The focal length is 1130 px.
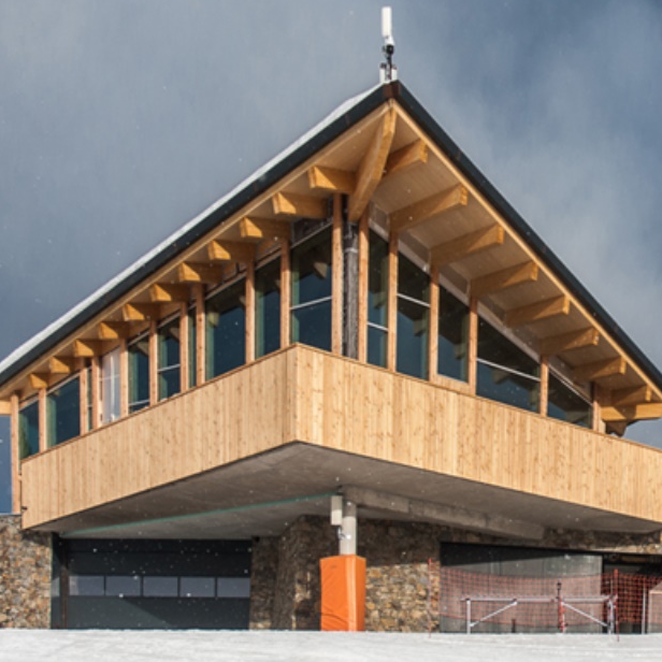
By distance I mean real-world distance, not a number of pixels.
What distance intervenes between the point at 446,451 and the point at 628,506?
5760mm

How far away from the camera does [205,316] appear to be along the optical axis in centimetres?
2001

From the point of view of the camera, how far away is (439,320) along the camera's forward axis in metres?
19.3

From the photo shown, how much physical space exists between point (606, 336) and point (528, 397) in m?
2.15

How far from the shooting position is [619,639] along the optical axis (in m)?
15.8

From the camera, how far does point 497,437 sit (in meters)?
18.5

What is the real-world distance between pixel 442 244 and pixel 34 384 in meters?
11.0

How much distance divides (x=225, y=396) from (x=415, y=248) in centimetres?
423

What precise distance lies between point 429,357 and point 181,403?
13.6 ft

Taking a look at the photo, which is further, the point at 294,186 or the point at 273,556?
the point at 273,556

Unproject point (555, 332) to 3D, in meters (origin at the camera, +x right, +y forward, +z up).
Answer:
(4.33, 21.88, -0.03)

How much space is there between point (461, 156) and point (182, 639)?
8.83 m

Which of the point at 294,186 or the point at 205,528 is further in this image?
the point at 205,528

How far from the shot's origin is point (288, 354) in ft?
50.9

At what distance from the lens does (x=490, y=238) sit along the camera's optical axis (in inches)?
722

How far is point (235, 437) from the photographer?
1665 cm

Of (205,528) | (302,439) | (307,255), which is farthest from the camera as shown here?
(205,528)

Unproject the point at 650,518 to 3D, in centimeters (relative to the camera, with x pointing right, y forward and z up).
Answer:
(626, 2217, -367)

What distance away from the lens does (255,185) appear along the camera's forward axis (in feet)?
57.1

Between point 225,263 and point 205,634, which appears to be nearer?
point 205,634

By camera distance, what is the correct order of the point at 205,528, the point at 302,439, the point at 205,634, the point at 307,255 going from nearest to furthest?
the point at 205,634 → the point at 302,439 → the point at 307,255 → the point at 205,528

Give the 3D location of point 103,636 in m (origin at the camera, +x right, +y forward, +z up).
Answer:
(-2.38, 11.83, -3.20)

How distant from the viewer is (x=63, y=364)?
24.2 metres
